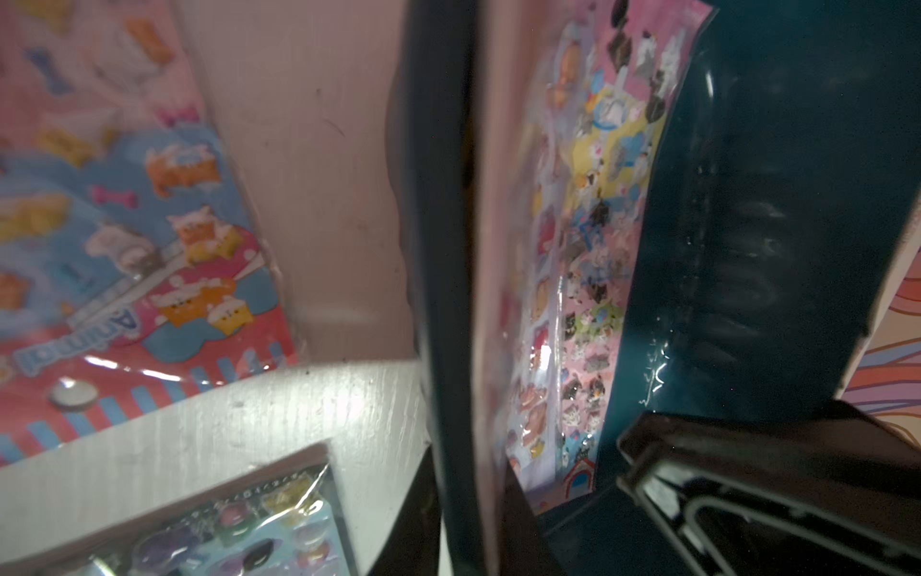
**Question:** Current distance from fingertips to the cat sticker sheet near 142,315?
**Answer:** 9.0 cm.

